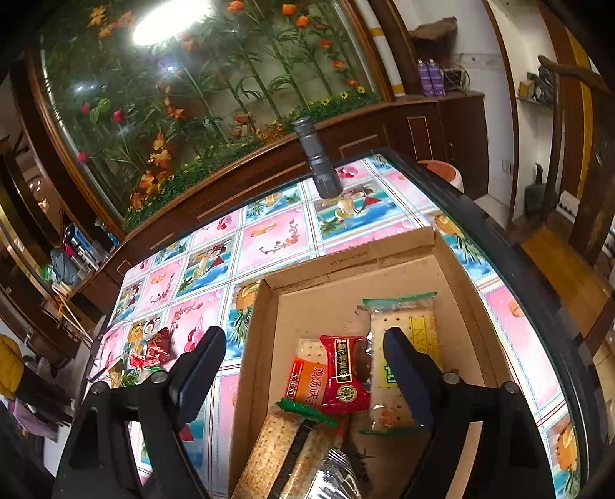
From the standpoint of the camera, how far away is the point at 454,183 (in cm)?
66.8

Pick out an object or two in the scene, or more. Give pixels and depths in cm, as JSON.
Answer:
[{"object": "red snack packet", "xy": [342, 376], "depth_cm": 15.2}, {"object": "patterned tablecloth", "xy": [269, 238], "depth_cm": 39.9}]

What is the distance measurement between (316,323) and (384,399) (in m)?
0.12

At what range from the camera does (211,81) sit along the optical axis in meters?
0.85

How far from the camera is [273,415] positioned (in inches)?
5.66

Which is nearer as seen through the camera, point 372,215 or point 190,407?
point 190,407

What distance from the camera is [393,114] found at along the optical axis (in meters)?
1.01

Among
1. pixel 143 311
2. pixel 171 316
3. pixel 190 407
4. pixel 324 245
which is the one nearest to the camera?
pixel 190 407

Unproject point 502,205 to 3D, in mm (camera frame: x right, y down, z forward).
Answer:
(1338, -400, 1127)

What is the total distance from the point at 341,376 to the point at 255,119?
4.102 feet

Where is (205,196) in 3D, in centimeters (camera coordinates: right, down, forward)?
(-52.8, -36.9, 115.4)

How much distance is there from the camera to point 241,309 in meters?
0.30

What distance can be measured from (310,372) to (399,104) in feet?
4.30

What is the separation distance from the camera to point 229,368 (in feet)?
0.80

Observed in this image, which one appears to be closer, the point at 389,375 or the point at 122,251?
the point at 389,375

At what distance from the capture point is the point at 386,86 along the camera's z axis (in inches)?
36.19

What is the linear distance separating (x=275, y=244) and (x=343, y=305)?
17.7 cm

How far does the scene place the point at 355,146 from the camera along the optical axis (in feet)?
3.70
